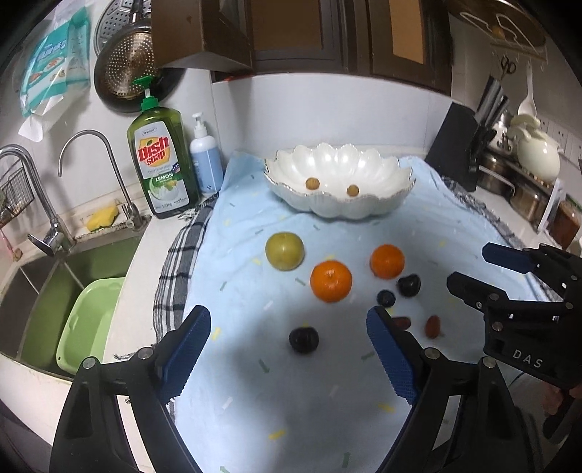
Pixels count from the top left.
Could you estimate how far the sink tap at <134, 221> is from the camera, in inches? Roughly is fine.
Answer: approximately 16 in
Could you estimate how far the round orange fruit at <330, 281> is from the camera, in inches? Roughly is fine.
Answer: approximately 9 in
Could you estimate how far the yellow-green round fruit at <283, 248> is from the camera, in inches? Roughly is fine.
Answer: approximately 10 in
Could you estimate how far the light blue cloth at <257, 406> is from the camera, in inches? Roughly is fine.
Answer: approximately 6 in
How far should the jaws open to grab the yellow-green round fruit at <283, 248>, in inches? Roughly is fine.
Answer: approximately 2 in
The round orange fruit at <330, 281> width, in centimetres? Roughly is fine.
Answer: approximately 5 cm
